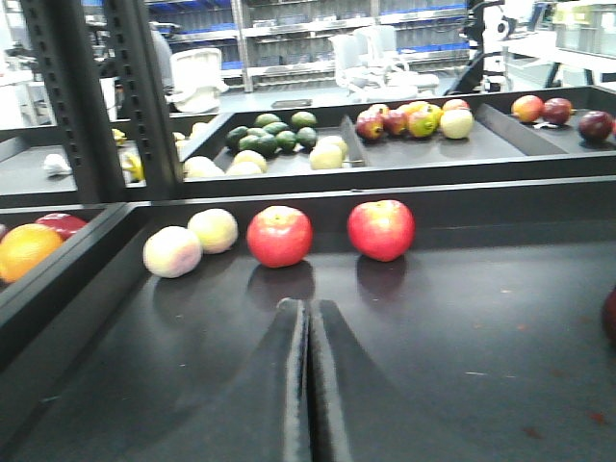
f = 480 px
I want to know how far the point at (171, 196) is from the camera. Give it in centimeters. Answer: It's about 89.0 centimeters away.
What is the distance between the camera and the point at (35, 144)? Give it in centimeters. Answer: That's 172.3 centimeters.
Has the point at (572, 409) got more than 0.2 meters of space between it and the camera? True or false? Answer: True.
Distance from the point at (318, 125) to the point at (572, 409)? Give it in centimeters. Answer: It's about 129.0 centimeters.
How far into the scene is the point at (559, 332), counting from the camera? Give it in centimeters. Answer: 54.1 centimeters, roughly.
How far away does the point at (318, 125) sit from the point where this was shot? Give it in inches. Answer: Its depth is about 63.6 inches.
